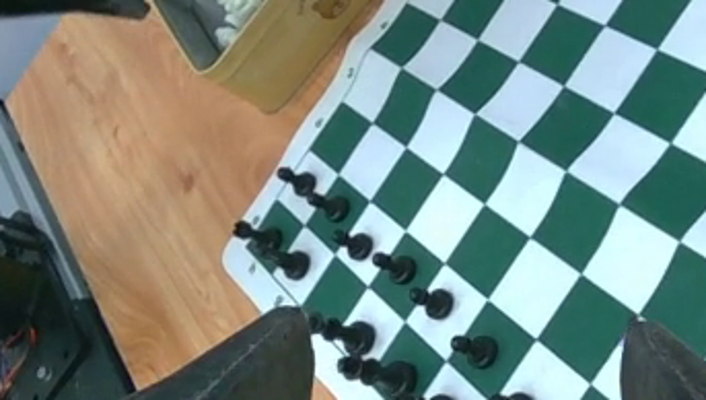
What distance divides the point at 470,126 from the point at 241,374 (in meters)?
0.38

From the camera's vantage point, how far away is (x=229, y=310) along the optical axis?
56.9 cm

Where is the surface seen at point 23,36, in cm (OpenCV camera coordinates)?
(-31.6, -15.9, 93.0)

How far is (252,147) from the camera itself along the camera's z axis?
61.5cm

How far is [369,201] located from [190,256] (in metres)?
0.16

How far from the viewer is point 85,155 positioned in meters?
0.78

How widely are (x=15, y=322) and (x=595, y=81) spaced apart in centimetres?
48.4

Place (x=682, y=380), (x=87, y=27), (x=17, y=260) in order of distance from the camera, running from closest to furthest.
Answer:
(x=682, y=380), (x=17, y=260), (x=87, y=27)

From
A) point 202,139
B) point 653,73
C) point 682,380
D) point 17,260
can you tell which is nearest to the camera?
point 682,380

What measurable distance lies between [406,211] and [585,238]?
0.12 metres

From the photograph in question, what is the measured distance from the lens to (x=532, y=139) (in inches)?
17.50

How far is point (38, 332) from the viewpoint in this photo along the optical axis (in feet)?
2.31

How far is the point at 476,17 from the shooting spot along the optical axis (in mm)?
508

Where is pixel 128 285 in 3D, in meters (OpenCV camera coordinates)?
(-0.156, 0.061, 0.660)

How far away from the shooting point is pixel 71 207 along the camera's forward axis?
2.491 ft

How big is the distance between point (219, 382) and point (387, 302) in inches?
14.57

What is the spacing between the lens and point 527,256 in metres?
0.42

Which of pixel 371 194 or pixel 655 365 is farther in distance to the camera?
pixel 371 194

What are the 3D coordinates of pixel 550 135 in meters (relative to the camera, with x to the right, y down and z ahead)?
(0.100, -0.033, 0.438)

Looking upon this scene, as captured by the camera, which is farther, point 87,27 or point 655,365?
point 87,27

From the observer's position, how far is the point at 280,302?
538mm

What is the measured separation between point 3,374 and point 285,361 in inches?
25.38

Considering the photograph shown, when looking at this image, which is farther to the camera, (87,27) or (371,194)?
(87,27)
